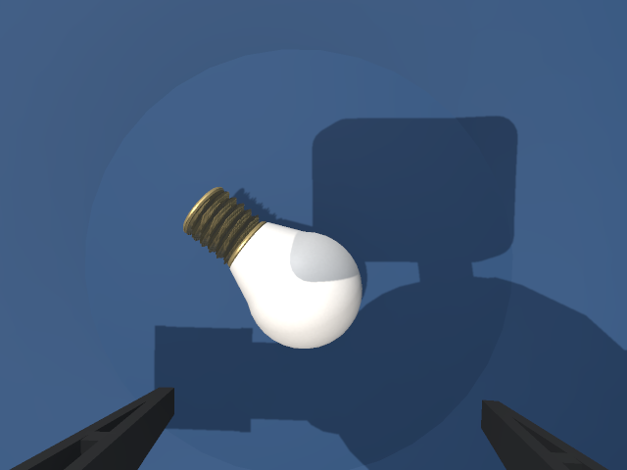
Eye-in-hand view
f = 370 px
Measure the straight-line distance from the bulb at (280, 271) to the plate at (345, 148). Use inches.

2.0 in

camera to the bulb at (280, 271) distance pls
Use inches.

3.5 in

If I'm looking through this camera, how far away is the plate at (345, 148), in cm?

11.8 cm

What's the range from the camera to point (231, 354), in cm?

12.1 cm

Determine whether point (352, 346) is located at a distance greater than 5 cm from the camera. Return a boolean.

true

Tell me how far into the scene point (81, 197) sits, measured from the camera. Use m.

0.119 m

